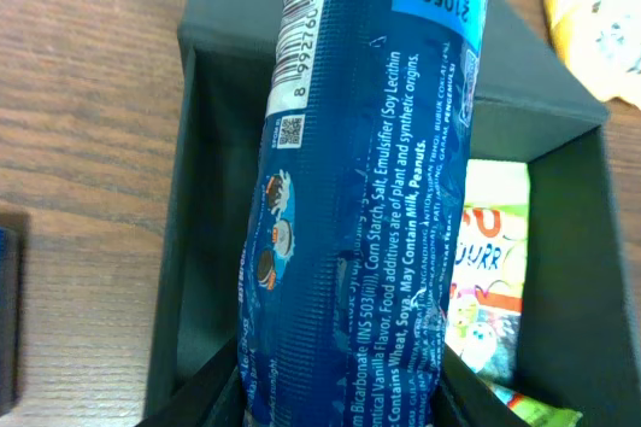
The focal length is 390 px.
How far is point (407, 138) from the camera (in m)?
0.066
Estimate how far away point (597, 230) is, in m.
0.190
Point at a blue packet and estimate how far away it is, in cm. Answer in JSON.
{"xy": [359, 193], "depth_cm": 6.5}
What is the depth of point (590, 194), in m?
0.195
